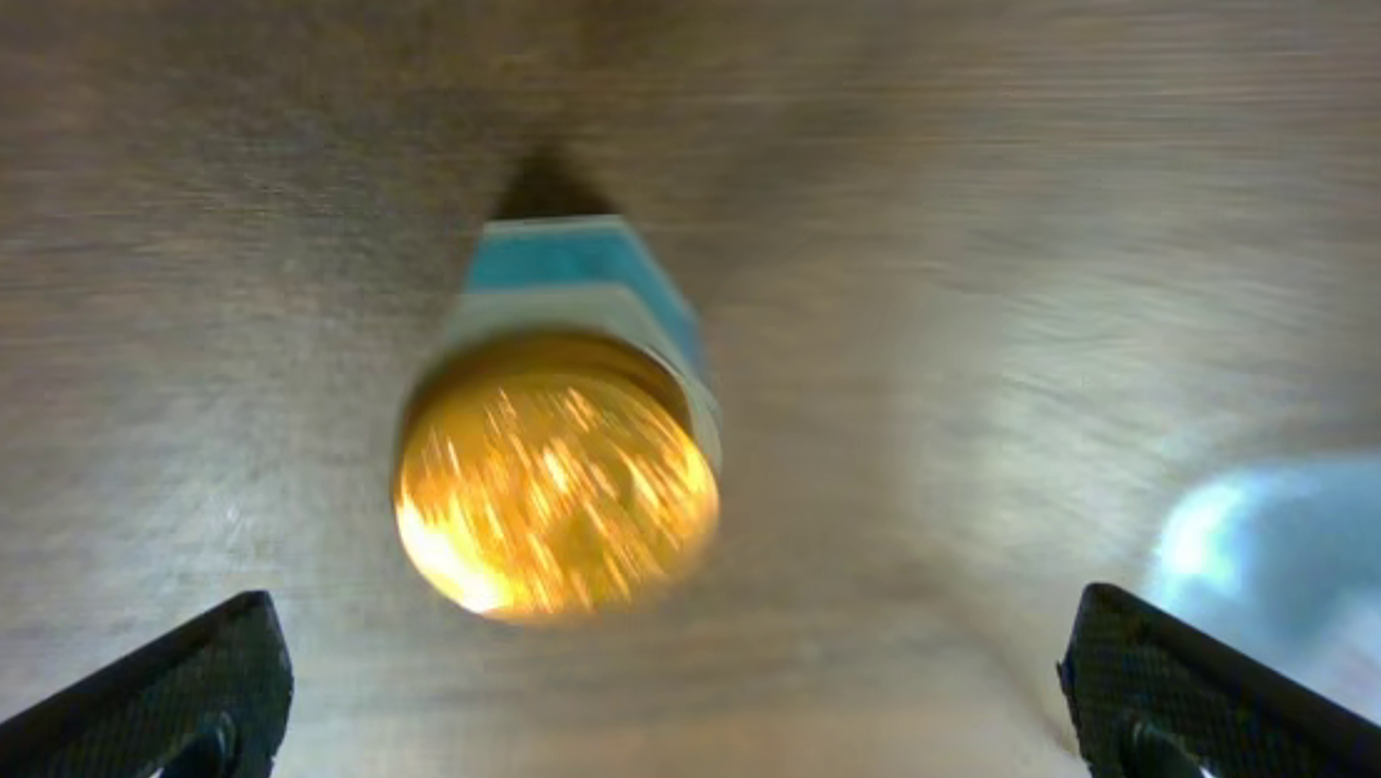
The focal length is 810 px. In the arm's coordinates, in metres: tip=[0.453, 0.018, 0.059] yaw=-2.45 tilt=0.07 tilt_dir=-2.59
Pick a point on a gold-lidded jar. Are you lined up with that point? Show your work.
Gold-lidded jar: at (552, 480)
Spot straight below the gripper: (672, 565)
Offset right in the image ≈ -0.014 m
Offset up in the image ≈ 0.014 m
Image right, in the arm's axes = (cos(yaw), sin(yaw)) = (cos(-2.45), sin(-2.45)) = (-0.770, -0.638)
Image up, in the arm's axes = (-sin(yaw), cos(yaw)) = (0.638, -0.770)
Move = offset right · image right + offset up · image up = -0.014 · (-0.770, -0.638) + 0.014 · (0.638, -0.770) = (0.020, -0.002) m
Target = tip + move = (0.453, 0.018) + (0.020, -0.002) = (0.473, 0.016) m
Distance to move = √(0.020² + (-0.002)²) = 0.02010 m
Lined up (within 0.02 m)? 0.02010 ≥ 0.02, so no
